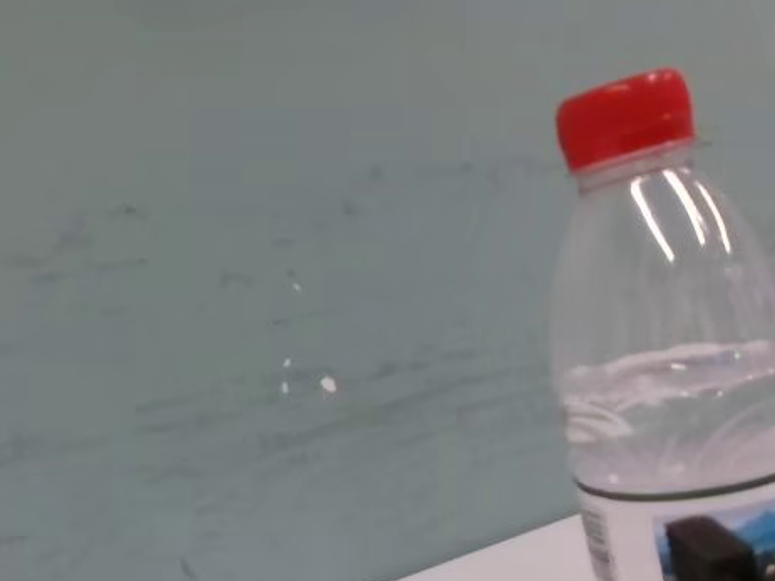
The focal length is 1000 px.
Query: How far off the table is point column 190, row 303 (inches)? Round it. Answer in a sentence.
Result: Its height is 7 in.
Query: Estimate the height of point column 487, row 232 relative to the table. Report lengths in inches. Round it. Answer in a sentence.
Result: Its height is 7 in.
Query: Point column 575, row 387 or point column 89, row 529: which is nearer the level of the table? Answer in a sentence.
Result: Point column 89, row 529 is lower.
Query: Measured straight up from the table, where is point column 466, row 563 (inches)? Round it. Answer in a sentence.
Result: Its height is 0 in.
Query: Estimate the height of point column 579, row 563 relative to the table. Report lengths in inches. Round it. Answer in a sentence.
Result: Its height is 0 in.
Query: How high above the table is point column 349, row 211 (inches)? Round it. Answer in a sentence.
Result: Its height is 8 in.
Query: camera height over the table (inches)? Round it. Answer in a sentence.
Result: It's 9 in up.
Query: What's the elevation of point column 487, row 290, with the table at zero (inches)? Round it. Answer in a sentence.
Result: It's 6 in up.
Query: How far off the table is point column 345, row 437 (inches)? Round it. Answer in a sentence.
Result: Its height is 4 in.
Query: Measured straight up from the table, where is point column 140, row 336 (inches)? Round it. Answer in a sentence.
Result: Its height is 7 in.
